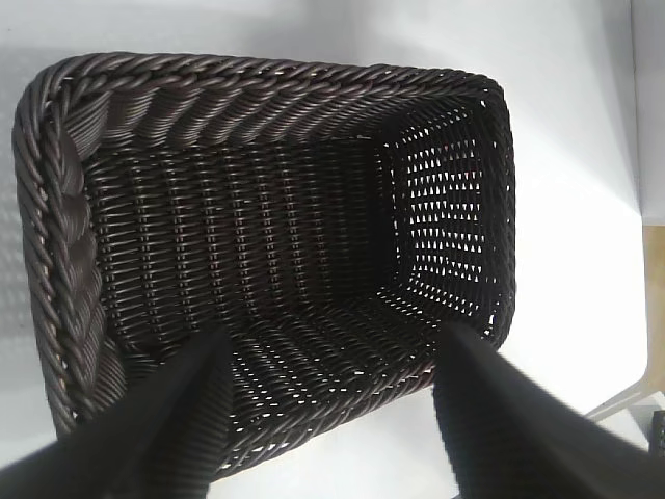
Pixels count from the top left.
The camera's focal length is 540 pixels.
Say the depth of point x=353, y=356. A rough figure will do. Spell it out.
Three hundred thirty-four millimetres.
Figure out the depth difference between point x=575, y=80 and the closer point x=358, y=206
A rough figure will do. Spell it out.
One hundred seventy millimetres.
What is the distance between the camera and point x=23, y=121? A rough figure will do. Spell it out.
Two hundred three millimetres.
Where along the depth axis is point x=189, y=377, counting from the camera? A rough figure will do. Spell it out.
Ninety-two millimetres.
If I'm looking through this camera, how far away is point x=260, y=232? A rough figure will do. Spell it out.
Three hundred sixty millimetres.
Point x=594, y=41 closer than 400 millimetres to the lens? (Y/N)
N.
How far apart, point to point, are point x=358, y=206 and point x=575, y=80? A rough figure will do. Spell it out.
Three hundred twenty-four millimetres.
What is the true 3D distance from point x=260, y=232 to point x=594, y=41? A rough figure will do. Spell it out.
Four hundred fifty-nine millimetres.
